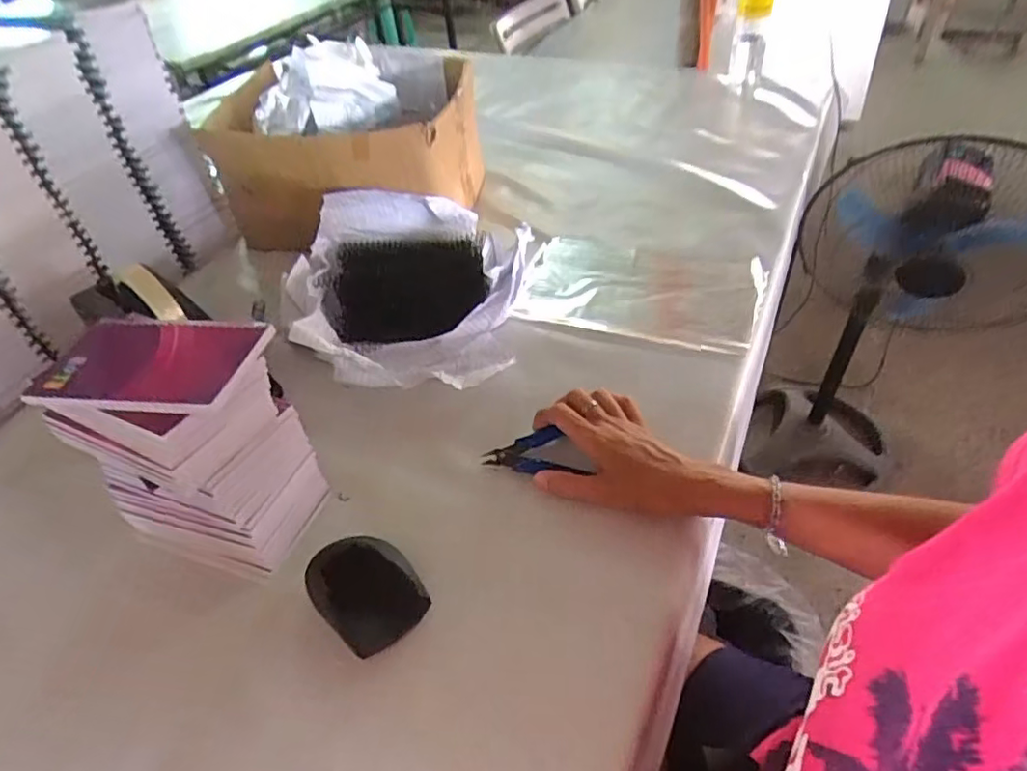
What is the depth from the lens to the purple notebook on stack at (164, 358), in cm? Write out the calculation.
Edges: (22, 398), (274, 330)
Physical span parallel to the image plane ~ 17.4 cm
Apparent span = sqrt((274 - 22)**2 + (398 - 330)**2) = 261 px
Focal length ~ 610 px
Distance = focal length * physical span / apparent span = 610 * 17.4 / 261 = 40.7 cm
